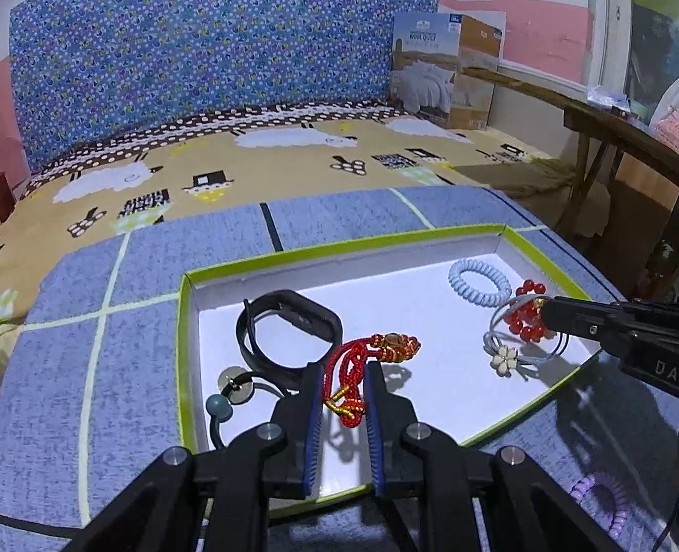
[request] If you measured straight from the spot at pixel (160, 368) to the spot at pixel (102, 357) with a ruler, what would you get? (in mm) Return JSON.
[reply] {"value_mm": 51}
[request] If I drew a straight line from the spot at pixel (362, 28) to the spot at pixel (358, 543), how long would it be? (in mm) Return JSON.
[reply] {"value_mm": 1566}
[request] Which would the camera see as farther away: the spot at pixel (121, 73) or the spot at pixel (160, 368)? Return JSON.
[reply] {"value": "spot at pixel (121, 73)"}
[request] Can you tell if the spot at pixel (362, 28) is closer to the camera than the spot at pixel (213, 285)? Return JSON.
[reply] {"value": false}
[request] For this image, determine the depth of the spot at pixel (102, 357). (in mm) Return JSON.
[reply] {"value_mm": 162}
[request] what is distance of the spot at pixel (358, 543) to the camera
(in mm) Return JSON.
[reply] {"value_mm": 98}
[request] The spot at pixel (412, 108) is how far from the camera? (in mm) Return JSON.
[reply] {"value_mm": 1217}
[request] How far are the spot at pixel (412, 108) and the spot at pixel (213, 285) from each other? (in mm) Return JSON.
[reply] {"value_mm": 1335}
